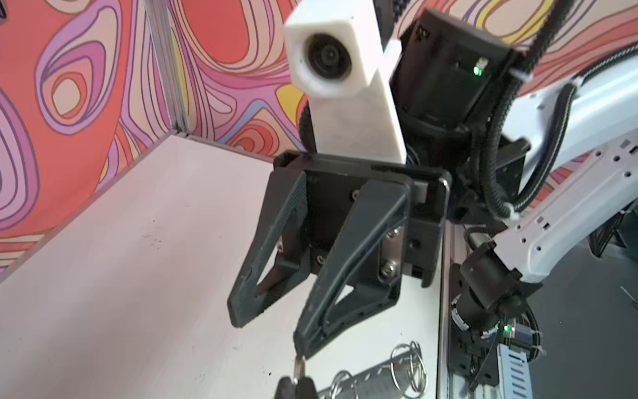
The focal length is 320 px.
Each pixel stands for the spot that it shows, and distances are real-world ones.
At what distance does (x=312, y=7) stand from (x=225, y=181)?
64.0 cm

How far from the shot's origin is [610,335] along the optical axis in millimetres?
564

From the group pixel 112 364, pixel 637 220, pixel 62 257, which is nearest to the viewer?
pixel 112 364

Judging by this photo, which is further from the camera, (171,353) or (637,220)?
(637,220)

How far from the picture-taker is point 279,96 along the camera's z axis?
2.532 ft

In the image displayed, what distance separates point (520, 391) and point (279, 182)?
1.693ft

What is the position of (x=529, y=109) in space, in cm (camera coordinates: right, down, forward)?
(17.4, -6.9, 28.5)

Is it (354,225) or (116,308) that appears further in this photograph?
(116,308)

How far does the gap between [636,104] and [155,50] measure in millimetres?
857

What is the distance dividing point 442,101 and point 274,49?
1.918 ft

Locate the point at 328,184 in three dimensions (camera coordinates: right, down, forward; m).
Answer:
(0.004, -0.007, 0.173)

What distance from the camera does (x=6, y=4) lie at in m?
0.46

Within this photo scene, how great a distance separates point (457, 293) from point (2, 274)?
0.80 m

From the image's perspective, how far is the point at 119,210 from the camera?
2.072 ft

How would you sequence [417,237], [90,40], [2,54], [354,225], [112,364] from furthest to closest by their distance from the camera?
[90,40], [2,54], [112,364], [417,237], [354,225]

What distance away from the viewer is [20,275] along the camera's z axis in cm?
50.2

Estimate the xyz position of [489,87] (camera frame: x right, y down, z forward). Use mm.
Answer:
(103, -63, 209)

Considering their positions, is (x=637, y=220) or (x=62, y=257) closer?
(x=62, y=257)

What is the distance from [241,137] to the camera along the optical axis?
87.8 cm

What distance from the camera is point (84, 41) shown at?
0.59 m

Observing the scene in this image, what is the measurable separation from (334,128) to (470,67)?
3.46 inches

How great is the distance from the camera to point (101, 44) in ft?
2.06

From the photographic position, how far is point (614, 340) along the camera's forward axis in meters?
0.56
